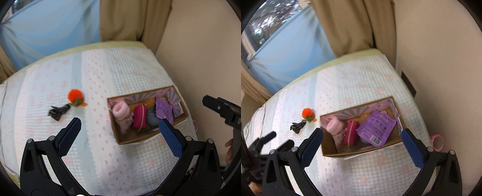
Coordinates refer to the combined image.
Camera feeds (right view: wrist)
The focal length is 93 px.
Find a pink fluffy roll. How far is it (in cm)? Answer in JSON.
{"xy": [333, 126], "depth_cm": 34.9}
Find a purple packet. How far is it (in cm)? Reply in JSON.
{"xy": [376, 127], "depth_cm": 31.0}
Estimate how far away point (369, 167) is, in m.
0.301
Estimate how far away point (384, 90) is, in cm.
46.0
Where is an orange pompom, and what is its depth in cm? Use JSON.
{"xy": [307, 113], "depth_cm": 44.6}
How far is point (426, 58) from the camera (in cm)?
36.6
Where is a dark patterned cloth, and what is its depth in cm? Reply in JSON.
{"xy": [297, 126], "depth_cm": 44.7}
